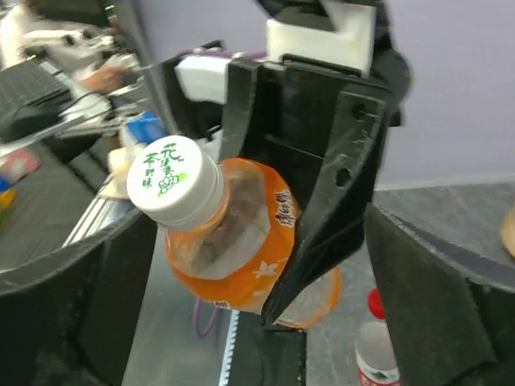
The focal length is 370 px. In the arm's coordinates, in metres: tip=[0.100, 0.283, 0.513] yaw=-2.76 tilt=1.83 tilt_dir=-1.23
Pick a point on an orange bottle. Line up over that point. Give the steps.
Orange bottle: pixel (226, 215)
Going straight down, the gripper lands at: (266, 235)
Error right in the image ~ -0.014 m
Error up in the image ~ -0.002 m
Image right, in the arm's axes = (cos(yaw), sin(yaw)) = (cos(-2.76), sin(-2.76)) = (-0.928, -0.372)
Image up, in the arm's axes = (-sin(yaw), cos(yaw)) = (0.372, -0.928)
Move = error right * image right + error up * image up = -0.014 * (-0.928, -0.372) + (-0.002) * (0.372, -0.928) = (0.012, 0.007) m
Target = tip + move = (0.100, 0.283) + (0.012, 0.007) = (0.112, 0.290) m
Length of the move = sqrt(0.012**2 + 0.007**2) = 0.014 m
Lined up before the move (within 0.02 m)? 0.014 < 0.02, so yes
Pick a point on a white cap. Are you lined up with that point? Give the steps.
White cap: pixel (176, 184)
Going straight down, the gripper lands at: (266, 235)
Error right in the image ~ -0.022 m
Error up in the image ~ -0.017 m (measured parallel to the ground, though from here the point appears above the landing spot)
Image right, in the arm's axes = (cos(yaw), sin(yaw)) = (cos(-2.76), sin(-2.76)) = (-0.928, -0.372)
Image up, in the arm's axes = (-sin(yaw), cos(yaw)) = (0.372, -0.928)
Move = error right * image right + error up * image up = -0.022 * (-0.928, -0.372) + (-0.017) * (0.372, -0.928) = (0.014, 0.024) m
Target = tip + move = (0.100, 0.283) + (0.014, 0.024) = (0.114, 0.307) m
Length of the move = sqrt(0.014**2 + 0.024**2) = 0.028 m
Lined up (within 0.02 m)? 0.028 >= 0.02, so no
